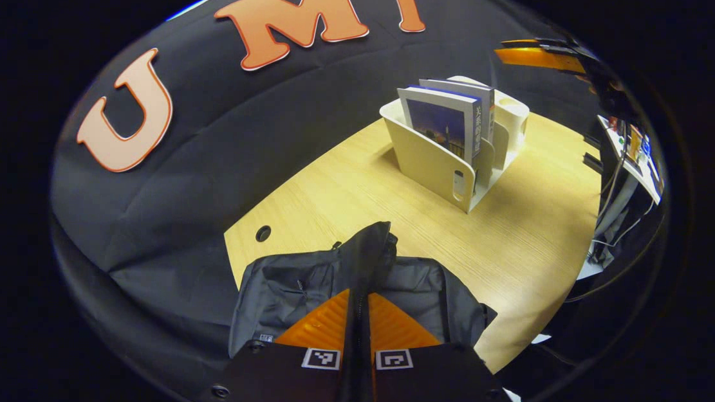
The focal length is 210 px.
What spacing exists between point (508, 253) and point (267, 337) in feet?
1.57

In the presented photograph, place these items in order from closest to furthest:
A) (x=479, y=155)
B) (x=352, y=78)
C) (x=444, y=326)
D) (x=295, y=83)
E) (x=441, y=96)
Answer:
(x=444, y=326)
(x=441, y=96)
(x=479, y=155)
(x=295, y=83)
(x=352, y=78)

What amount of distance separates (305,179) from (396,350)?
62.2 centimetres

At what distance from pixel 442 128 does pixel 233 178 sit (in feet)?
1.83

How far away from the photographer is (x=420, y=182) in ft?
1.56

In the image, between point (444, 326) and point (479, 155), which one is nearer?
point (444, 326)

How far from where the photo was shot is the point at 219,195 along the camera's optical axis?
0.53 m

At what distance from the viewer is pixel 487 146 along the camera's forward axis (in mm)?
326

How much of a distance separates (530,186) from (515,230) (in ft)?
0.52

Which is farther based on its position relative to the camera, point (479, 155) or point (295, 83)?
point (295, 83)

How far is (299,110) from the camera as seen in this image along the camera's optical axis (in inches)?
20.32

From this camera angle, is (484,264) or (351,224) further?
(351,224)

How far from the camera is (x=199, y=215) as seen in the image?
1.672ft

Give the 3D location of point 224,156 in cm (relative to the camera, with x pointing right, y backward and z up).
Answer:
(-36.1, -46.5, 14.4)

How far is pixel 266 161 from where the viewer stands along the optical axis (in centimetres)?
56.5

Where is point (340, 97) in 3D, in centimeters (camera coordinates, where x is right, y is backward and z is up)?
(-5.0, -56.0, 36.4)

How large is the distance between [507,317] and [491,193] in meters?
0.30

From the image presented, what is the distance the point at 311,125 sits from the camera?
22.59 inches

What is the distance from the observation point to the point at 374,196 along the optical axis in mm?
503

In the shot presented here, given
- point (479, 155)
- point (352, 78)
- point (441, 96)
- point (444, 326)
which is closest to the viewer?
point (444, 326)

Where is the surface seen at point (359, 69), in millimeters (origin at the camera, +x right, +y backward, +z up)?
(7, -518, 465)

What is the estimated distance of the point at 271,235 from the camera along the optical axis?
527 mm

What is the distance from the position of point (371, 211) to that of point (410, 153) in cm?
17.4
